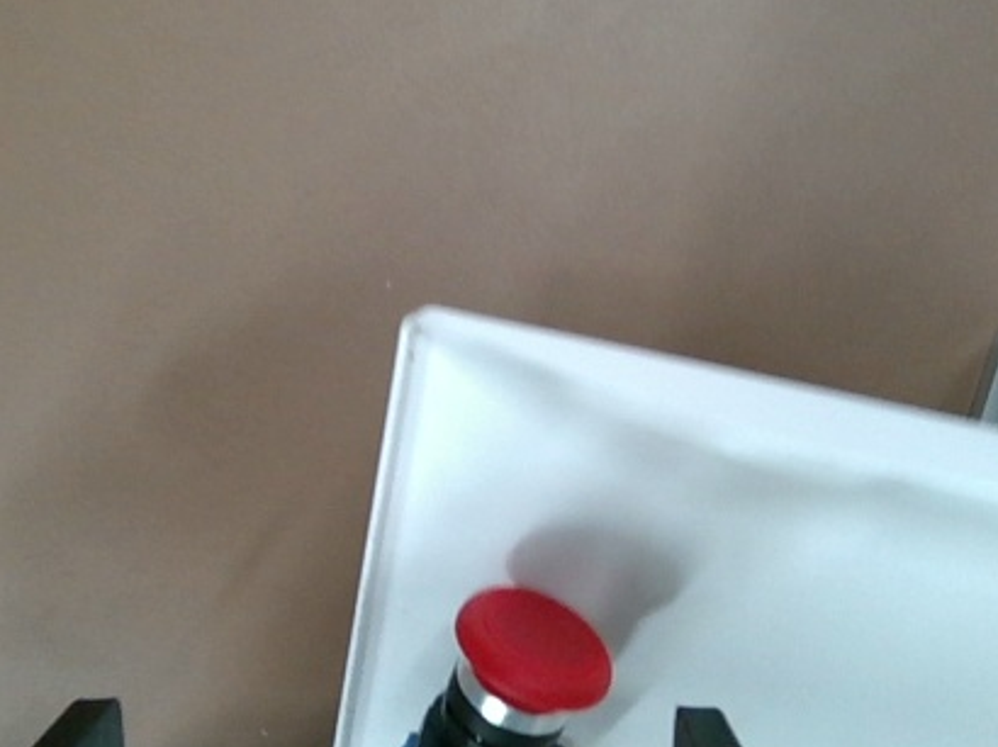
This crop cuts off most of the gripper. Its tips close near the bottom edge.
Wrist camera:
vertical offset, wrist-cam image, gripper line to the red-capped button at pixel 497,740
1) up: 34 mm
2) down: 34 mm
2)
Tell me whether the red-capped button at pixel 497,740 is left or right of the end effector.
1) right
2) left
1)
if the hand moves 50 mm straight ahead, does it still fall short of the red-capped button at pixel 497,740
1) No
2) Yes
2)
